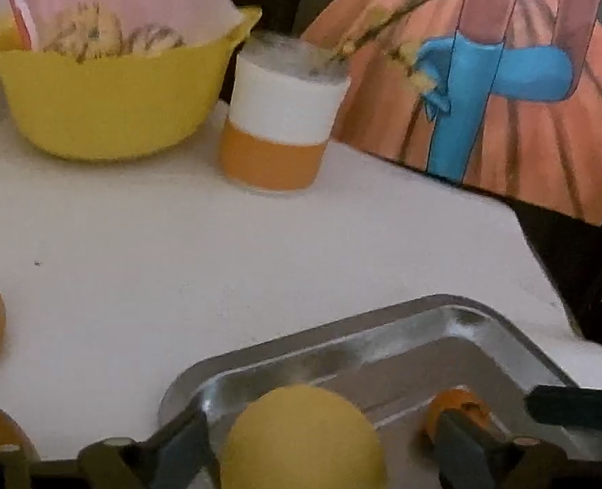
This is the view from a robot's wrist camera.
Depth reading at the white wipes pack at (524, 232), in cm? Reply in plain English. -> No white wipes pack in view, so I can't say.
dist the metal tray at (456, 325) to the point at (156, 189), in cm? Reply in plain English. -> The metal tray at (456, 325) and the point at (156, 189) sit about 21.7 cm from each other.
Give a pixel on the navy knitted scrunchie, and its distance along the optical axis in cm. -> I don't see the navy knitted scrunchie anywhere in the frame.
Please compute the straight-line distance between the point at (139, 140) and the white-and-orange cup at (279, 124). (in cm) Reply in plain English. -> The distance from the point at (139, 140) to the white-and-orange cup at (279, 124) is 9.8 cm.
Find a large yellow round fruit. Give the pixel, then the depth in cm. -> (304, 469), 14.1 cm
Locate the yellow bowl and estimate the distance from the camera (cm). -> (109, 89), 29.2 cm
